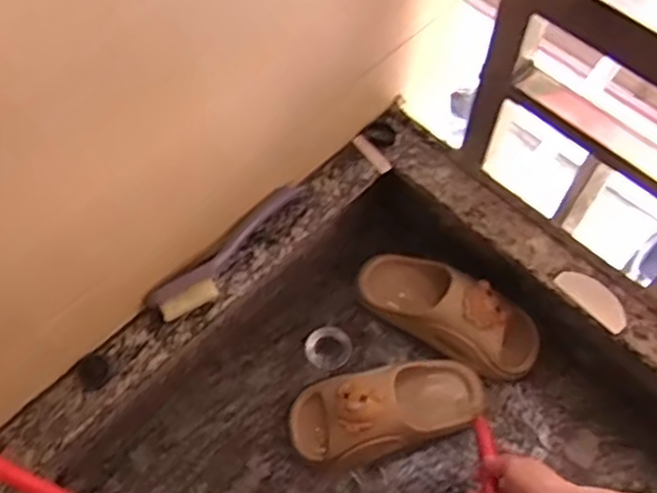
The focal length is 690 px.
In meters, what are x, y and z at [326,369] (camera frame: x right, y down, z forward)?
(-0.003, 0.158, 0.884)

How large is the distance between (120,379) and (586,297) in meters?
0.516

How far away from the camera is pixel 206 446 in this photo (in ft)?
2.750

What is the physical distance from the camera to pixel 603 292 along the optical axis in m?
0.774

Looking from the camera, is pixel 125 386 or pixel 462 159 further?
pixel 462 159

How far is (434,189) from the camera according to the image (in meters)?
0.840

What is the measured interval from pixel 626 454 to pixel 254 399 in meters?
0.458

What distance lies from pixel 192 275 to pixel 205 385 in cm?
18.2

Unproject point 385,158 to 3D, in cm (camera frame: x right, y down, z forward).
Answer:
(7.0, -10.9, 85.8)

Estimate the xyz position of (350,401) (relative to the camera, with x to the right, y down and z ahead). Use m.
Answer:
(0.025, 0.179, 0.793)

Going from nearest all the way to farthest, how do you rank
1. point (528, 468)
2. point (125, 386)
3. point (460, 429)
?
point (528, 468) → point (125, 386) → point (460, 429)

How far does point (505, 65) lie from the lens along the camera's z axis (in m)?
0.717

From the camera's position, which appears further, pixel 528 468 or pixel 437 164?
pixel 437 164

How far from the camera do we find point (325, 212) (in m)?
0.827

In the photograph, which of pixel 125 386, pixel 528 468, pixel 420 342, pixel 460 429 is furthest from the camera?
pixel 420 342

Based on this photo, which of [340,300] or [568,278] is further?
[340,300]

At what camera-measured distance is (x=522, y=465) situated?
63.3 centimetres

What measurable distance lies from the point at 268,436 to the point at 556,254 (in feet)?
1.337

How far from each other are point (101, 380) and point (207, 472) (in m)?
0.191

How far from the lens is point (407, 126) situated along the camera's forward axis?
884mm

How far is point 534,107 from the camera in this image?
2.380ft

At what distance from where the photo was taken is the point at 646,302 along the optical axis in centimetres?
76.4

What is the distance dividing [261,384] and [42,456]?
0.936 ft
